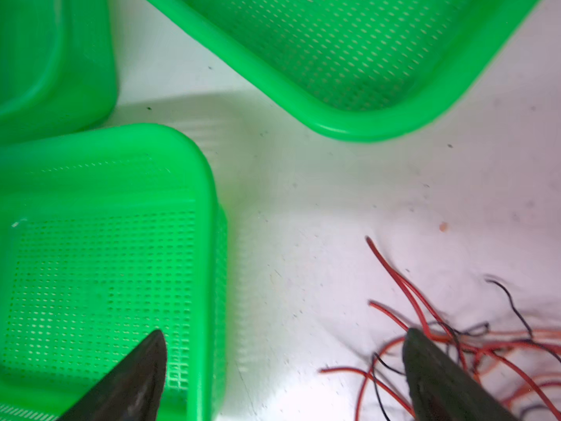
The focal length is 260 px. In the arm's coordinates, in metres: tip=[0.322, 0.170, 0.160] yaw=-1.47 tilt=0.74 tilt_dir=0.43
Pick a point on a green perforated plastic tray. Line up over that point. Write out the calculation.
Green perforated plastic tray: pixel (364, 42)
Going straight down, the gripper lands at: (324, 291)
Offset right in the image ≈ 0.049 m
Offset up in the image ≈ 0.223 m
Image right, in the arm's axes = (cos(yaw), sin(yaw)) = (cos(-1.47), sin(-1.47)) = (0.101, -0.995)
Image up, in the arm's axes = (-sin(yaw), cos(yaw)) = (0.995, 0.101)
Move = offset right × image right + offset up × image up = 0.049 × (0.101, -0.995) + 0.223 × (0.995, 0.101) = (0.227, -0.026) m
Target = tip + move = (0.322, 0.170) + (0.227, -0.026) = (0.549, 0.144) m
Distance to move = √(0.227² + (-0.026)²) = 0.228 m
Lined up to begin with (within 0.02 m)? 0.228 ≥ 0.02, so no
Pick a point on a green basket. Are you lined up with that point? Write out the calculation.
Green basket: pixel (72, 230)
Going straight down, the gripper lands at: (324, 291)
Offset right in the image ≈ -0.296 m
Offset up in the image ≈ 0.058 m
Image right, in the arm's axes = (cos(yaw), sin(yaw)) = (cos(-1.47), sin(-1.47)) = (0.101, -0.995)
Image up, in the arm's axes = (-sin(yaw), cos(yaw)) = (0.995, 0.101)
Move = offset right × image right + offset up × image up = -0.296 × (0.101, -0.995) + 0.058 × (0.995, 0.101) = (0.028, 0.300) m
Target = tip + move = (0.322, 0.170) + (0.028, 0.300) = (0.350, 0.470) m
Distance to move = √(0.028² + 0.300²) = 0.301 m
Lined up (within 0.02 m)? 0.301 ≥ 0.02, so no
